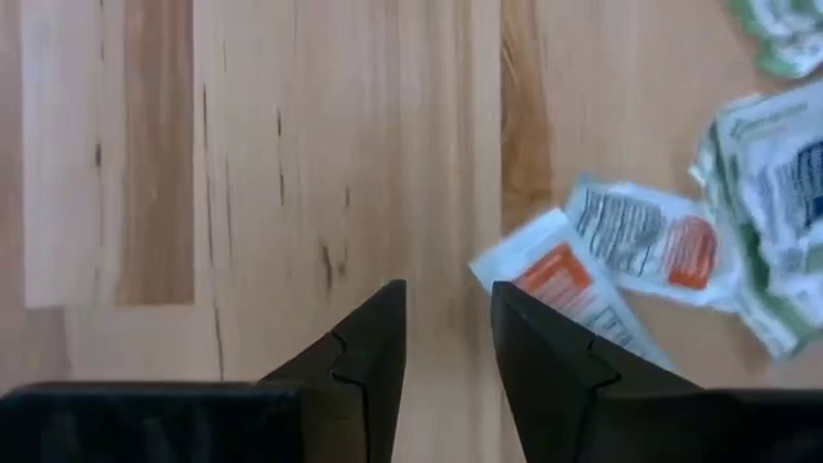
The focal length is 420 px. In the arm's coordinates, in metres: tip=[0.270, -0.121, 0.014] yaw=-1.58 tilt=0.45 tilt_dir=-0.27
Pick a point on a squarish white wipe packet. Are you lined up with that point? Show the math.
Squarish white wipe packet: at (644, 229)
Going straight down, the gripper lands at: (443, 304)
Offset right in the picture ≈ 0.063 m
Offset up in the picture ≈ 0.022 m
Picture right, in the arm's axes = (cos(yaw), sin(yaw)) = (cos(-1.58), sin(-1.58)) = (-0.009, -1.000)
Picture up, in the arm's axes = (-sin(yaw), cos(yaw)) = (1.000, -0.009)
Move = offset right × picture right + offset up × picture up = 0.063 × (-0.009, -1.000) + 0.022 × (1.000, -0.009) = (0.021, -0.063) m
New position = tip + move = (0.270, -0.121) + (0.021, -0.063) = (0.291, -0.184) m
Distance to move = √(0.021² + (-0.063)²) = 0.066 m
Lined up (within 0.02 m)? 0.066 ≥ 0.02, so no
